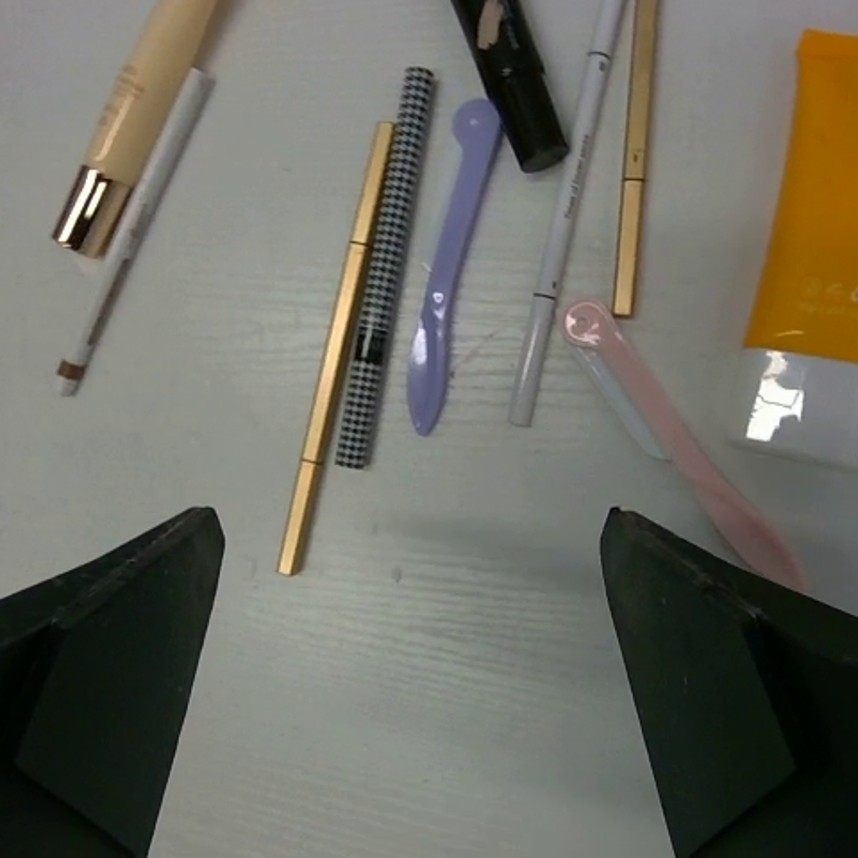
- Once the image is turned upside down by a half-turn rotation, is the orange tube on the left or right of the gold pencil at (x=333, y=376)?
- Left
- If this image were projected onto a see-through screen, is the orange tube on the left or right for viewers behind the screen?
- Left
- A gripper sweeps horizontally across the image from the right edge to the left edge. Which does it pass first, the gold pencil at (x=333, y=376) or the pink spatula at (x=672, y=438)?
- The pink spatula
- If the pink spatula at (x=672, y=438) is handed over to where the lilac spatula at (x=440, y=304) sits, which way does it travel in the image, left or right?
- Left
